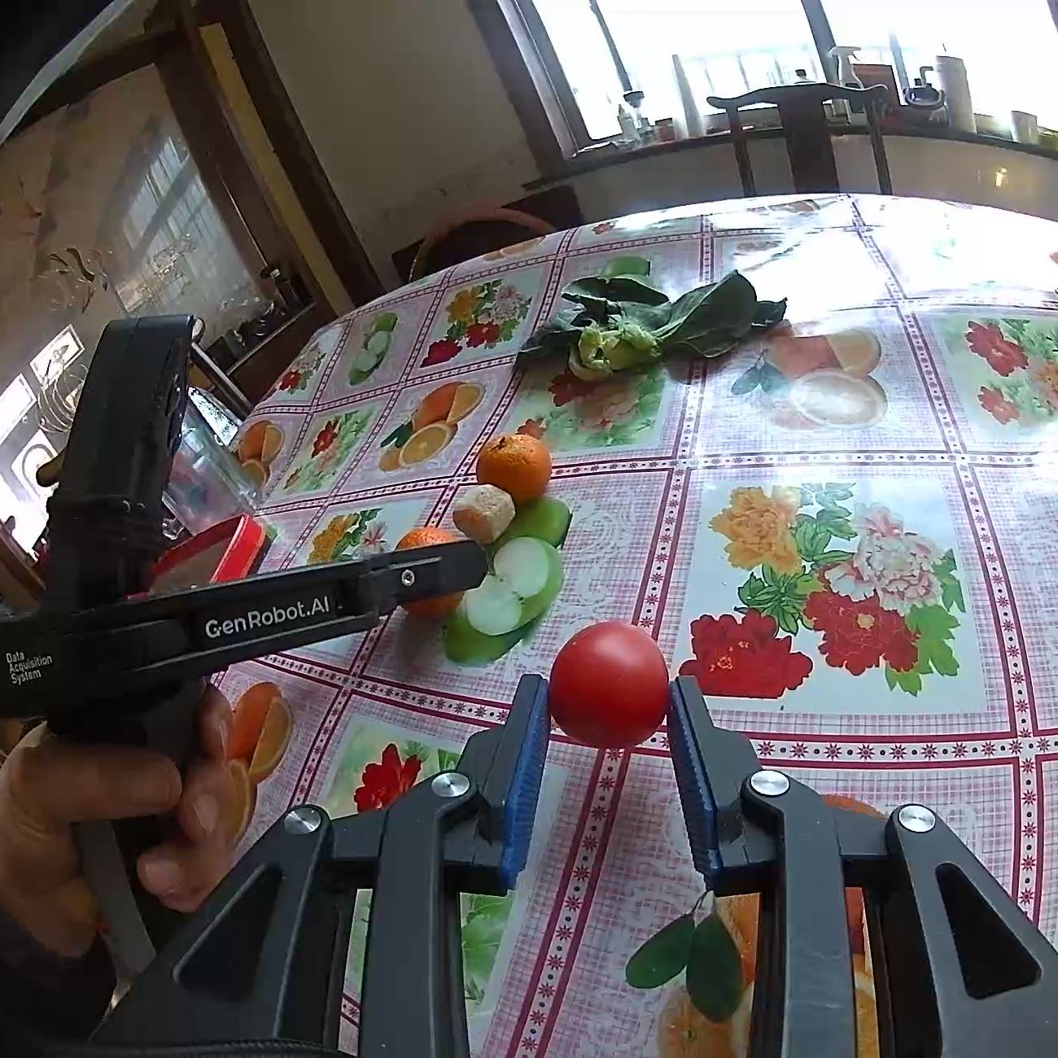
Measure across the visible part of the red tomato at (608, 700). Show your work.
Actual size ≈ 3.2 cm
Edge pixels: (608, 622), (608, 748)
Size in pixels = 748 - 622 = 126 px
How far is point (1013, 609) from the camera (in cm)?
12.2
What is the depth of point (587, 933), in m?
0.107
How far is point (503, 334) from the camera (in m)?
0.353
